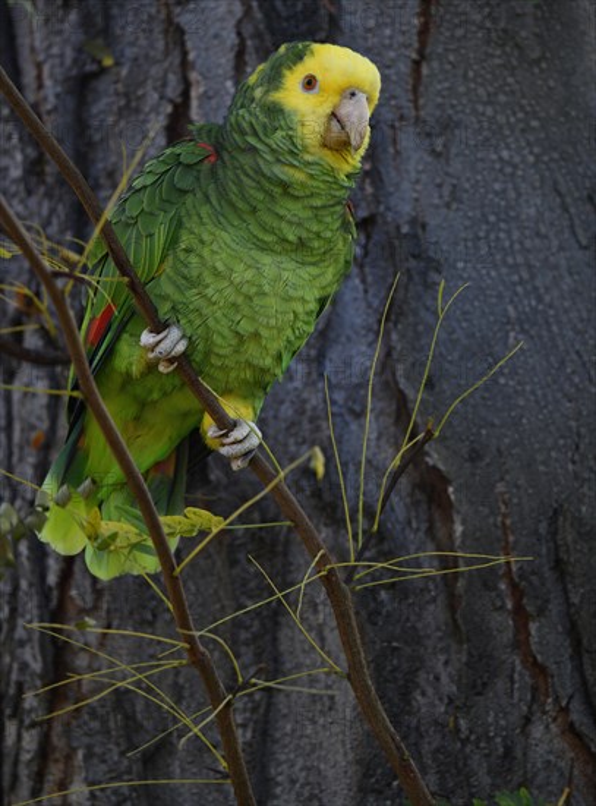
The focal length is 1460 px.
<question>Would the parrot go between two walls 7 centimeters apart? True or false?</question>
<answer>false</answer>
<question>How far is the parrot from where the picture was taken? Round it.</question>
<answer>85 centimeters</answer>
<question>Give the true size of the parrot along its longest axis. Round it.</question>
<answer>34 centimeters</answer>
